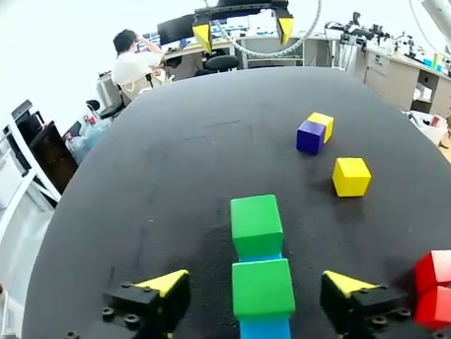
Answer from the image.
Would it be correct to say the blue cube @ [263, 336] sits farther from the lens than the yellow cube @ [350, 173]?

No.

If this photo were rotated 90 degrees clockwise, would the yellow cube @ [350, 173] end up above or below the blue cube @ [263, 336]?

Below.

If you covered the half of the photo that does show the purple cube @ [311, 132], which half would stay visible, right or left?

Left.

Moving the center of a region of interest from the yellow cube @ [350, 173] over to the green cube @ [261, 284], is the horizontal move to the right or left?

Left.

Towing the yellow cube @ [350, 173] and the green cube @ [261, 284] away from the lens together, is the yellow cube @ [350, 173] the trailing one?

No.

